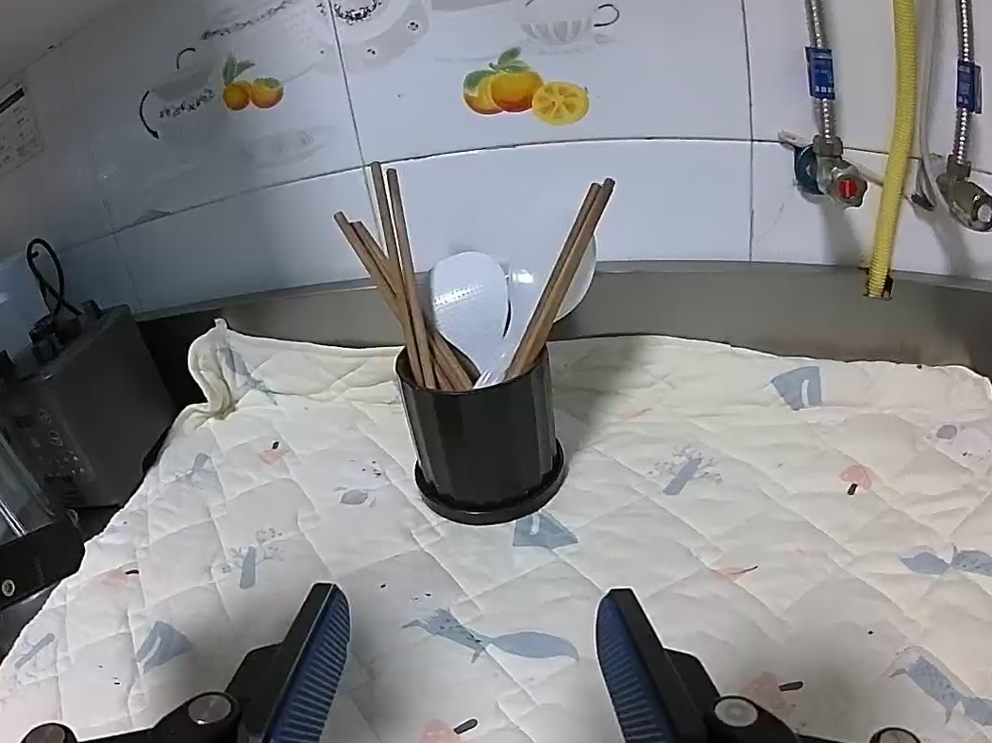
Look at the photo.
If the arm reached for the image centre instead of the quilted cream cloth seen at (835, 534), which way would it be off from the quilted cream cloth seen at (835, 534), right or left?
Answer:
left
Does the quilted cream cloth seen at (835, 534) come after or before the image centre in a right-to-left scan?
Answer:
before
